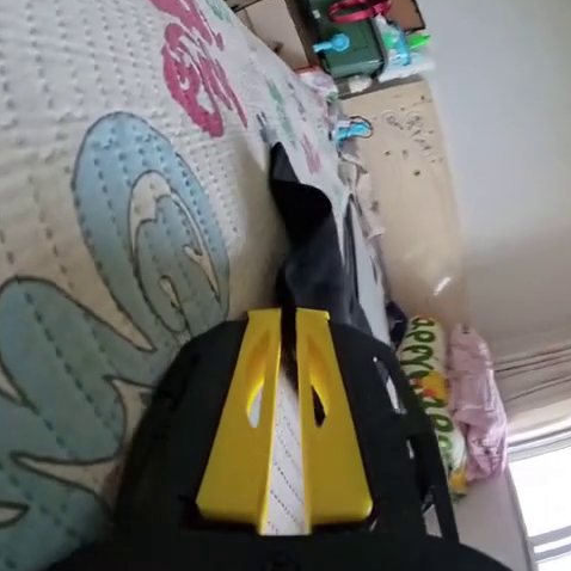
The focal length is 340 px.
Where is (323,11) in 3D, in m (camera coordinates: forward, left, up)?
(1.864, -0.250, 1.883)

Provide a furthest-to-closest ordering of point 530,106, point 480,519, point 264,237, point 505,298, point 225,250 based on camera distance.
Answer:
point 505,298
point 530,106
point 480,519
point 264,237
point 225,250

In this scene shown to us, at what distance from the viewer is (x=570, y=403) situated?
6.810ft

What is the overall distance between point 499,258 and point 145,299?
3431mm

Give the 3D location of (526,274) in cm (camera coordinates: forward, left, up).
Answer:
(283.5, -238.4, 14.2)

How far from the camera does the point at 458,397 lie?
1.969 meters

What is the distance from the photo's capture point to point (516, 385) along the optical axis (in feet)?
8.276

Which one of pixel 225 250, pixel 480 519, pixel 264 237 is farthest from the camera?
pixel 480 519

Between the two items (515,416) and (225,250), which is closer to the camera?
(225,250)

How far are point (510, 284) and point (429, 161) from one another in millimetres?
1510

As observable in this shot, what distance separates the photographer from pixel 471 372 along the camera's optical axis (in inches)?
82.72

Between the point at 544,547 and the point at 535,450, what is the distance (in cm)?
93.0

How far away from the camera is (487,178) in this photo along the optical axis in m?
2.550

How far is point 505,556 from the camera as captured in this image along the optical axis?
56.53 inches

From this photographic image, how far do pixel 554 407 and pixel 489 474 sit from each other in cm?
87.2

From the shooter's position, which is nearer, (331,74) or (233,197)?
(233,197)

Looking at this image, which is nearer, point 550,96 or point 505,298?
point 550,96

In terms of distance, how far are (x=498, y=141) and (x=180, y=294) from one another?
3170 millimetres

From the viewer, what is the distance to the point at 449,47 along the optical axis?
86.32 inches

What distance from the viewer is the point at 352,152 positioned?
2.086 metres

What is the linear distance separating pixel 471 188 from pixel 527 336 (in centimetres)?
170.3

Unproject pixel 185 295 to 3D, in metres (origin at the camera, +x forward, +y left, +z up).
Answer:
(0.179, 0.054, -0.005)

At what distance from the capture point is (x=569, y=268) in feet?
8.827
